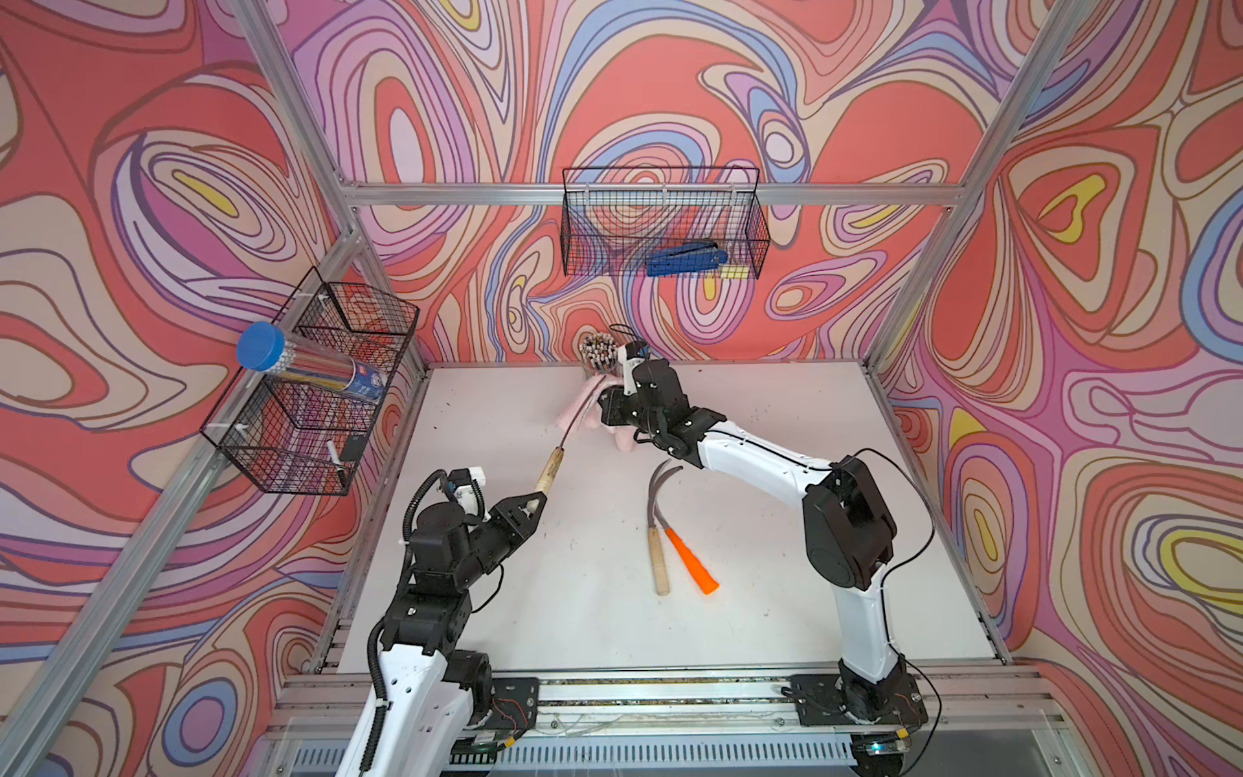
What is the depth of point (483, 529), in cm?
66.1
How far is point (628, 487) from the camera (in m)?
1.00
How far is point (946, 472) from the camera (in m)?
1.00
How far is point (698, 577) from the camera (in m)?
0.87
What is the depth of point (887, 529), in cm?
55.0
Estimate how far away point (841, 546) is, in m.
0.52
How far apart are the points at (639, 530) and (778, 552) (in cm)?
26.8
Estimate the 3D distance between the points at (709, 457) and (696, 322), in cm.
59.1
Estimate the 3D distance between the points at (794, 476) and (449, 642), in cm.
44.6
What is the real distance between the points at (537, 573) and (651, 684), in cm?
28.1
